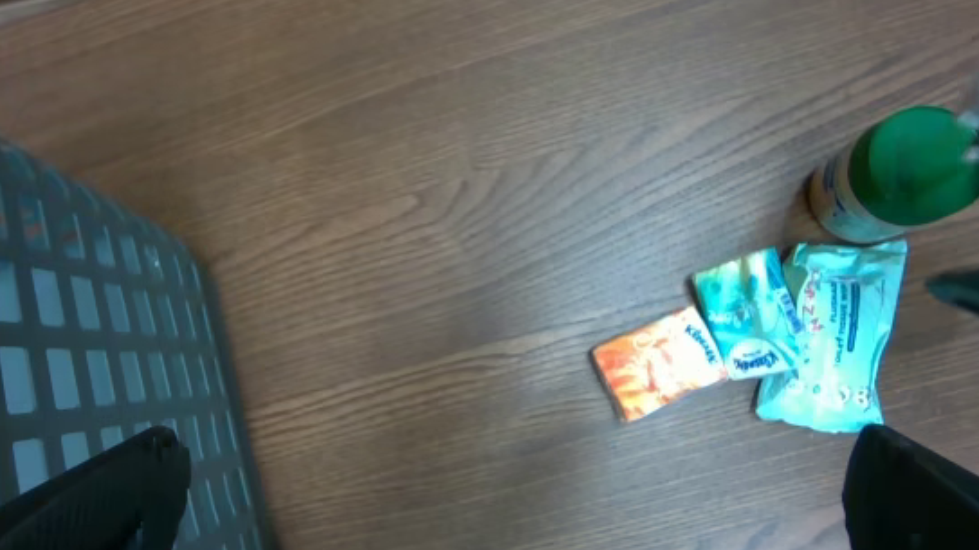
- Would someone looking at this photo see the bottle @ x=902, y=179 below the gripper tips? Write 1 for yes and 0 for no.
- 0.
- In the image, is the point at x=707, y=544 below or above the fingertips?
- The point at x=707, y=544 appears below the fingertips in the image.
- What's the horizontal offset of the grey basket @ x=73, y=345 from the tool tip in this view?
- About 186 mm to the left, I think.
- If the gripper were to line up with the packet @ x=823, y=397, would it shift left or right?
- Going by the photo, right.
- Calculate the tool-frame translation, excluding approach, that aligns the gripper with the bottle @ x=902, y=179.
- The gripper should go 228 mm to the right and 34 mm down.
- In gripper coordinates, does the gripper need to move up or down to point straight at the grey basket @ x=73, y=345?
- Go down.
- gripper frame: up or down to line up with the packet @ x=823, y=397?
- Shift down.
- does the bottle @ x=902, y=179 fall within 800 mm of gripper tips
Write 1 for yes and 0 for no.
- 1
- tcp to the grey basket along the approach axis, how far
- About 139 mm along the axis.
